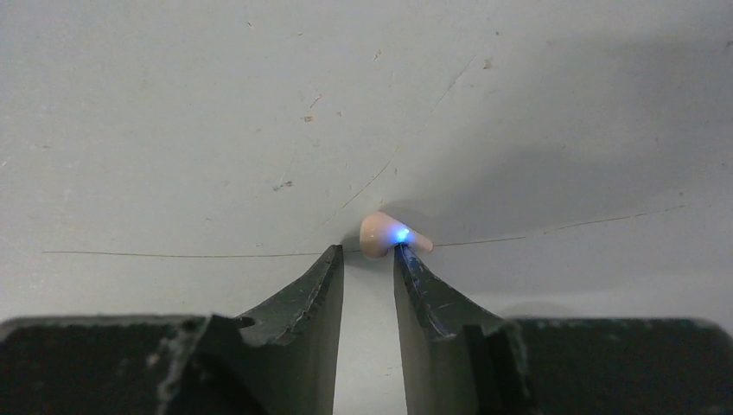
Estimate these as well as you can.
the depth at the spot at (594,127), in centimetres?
It's roughly 14.1 cm from the lens.

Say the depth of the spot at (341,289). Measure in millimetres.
The camera is 134 mm from the spot at (341,289).

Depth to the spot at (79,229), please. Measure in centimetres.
13.7 cm or so.

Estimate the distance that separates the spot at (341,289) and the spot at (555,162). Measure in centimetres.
That's roughly 9.7 cm.

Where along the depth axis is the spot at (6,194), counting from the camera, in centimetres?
It's 12.9 cm away.

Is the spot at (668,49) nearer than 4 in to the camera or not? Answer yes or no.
no

